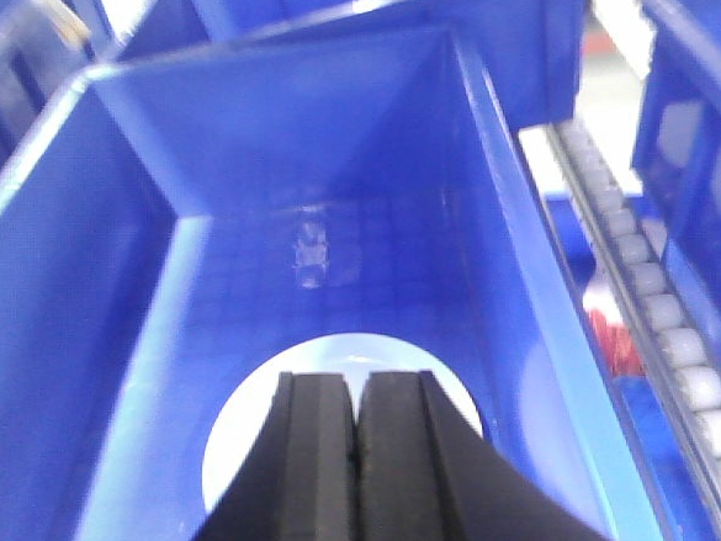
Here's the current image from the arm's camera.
As the crow flies, the blue crate located at (x=120, y=284) to the roller track located at (x=659, y=318) is 46 cm.
The segment joining point (x=255, y=396) and point (x=361, y=20) has a length of 33 cm.
The 3D distance between point (x=270, y=515) and point (x=215, y=364) comes to 44 cm.
Out of point (x=173, y=185) and the roller track located at (x=659, y=318), closest to the camera is the roller track located at (x=659, y=318).
A string stretched from point (x=620, y=206) to point (x=173, y=185) would measure 45 cm.
In this image, the depth of the blue crate located at (x=120, y=284) is roughly 55 cm.
The estimated depth of point (x=215, y=364) from the camera is 50 cm.
The camera is separated from point (x=620, y=206) by 60 cm.
